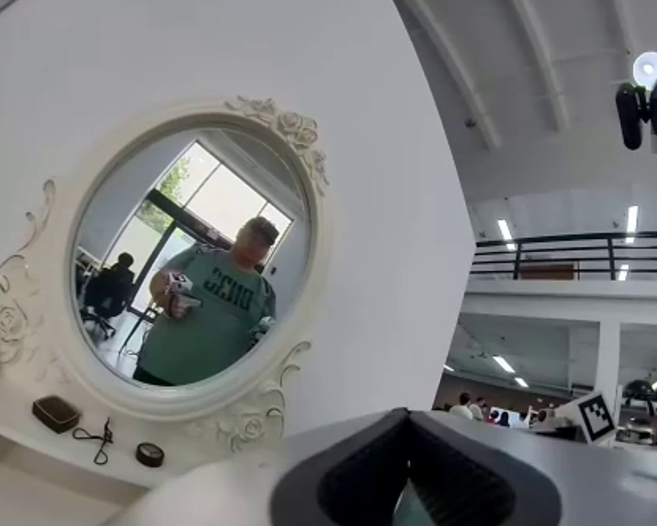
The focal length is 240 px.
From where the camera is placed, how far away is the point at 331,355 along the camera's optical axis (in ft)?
1.986

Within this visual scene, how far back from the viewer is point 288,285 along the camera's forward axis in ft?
1.889

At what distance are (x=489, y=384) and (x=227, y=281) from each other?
6.520 metres

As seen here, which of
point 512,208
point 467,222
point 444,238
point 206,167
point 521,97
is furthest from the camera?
point 512,208

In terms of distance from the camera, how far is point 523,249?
291.9cm

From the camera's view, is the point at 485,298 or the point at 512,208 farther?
the point at 512,208

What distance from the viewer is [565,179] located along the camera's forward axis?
10.420ft

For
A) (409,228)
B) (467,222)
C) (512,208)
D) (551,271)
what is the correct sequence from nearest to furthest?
(409,228)
(467,222)
(551,271)
(512,208)

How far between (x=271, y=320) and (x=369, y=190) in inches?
17.89

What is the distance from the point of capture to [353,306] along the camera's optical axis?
2.154 feet

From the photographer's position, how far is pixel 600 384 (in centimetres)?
106.0

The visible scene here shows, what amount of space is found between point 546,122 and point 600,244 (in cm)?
271.5

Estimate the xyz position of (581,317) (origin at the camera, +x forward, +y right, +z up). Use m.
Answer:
(1.548, 2.605, -0.516)

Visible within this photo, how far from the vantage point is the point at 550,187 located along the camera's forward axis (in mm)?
3500

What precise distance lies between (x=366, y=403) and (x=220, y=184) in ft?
2.308

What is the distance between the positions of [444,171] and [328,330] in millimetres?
902

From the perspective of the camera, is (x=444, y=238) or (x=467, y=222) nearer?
(x=444, y=238)

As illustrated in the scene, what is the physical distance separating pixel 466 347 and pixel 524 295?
2332mm

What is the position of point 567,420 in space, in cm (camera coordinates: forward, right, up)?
(15.4, 27.7, -19.1)

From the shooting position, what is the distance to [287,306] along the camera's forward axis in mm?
562

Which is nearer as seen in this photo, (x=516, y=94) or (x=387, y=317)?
(x=387, y=317)

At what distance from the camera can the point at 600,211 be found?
9.403 ft

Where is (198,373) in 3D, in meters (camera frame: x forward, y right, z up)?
(0.461, -0.277, -0.213)
